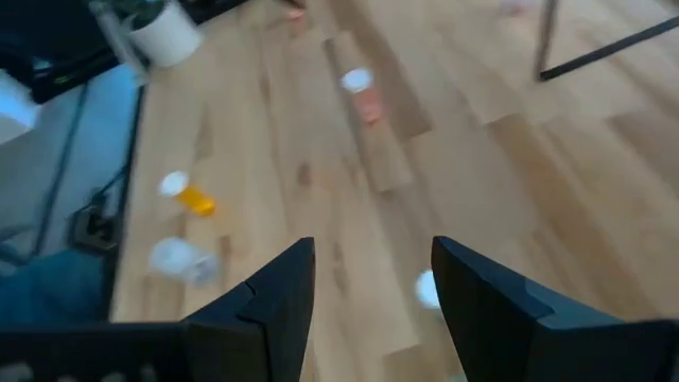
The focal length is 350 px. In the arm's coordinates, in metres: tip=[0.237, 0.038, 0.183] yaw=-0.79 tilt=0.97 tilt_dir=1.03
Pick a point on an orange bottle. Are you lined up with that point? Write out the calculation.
Orange bottle: pixel (187, 195)
Where the gripper would land if lowered vertically: (445, 343)
Offset right in the picture: about -0.243 m
Offset up in the picture: about 0.150 m
Picture right, in the arm's axes = (cos(yaw), sin(yaw)) = (cos(-0.79), sin(-0.79)) = (0.704, -0.710)
Picture up, in the arm's axes = (-sin(yaw), cos(yaw)) = (0.710, 0.704)
Move = offset right * picture right + offset up * picture up = -0.243 * (0.704, -0.710) + 0.150 * (0.710, 0.704) = (-0.065, 0.278) m
New position = tip + move = (0.237, 0.038) + (-0.065, 0.278) = (0.172, 0.316) m
Length of the move = sqrt((-0.065)^2 + 0.278^2) = 0.285 m
Lined up (within 0.02 m)? 0.285 >= 0.02, so no
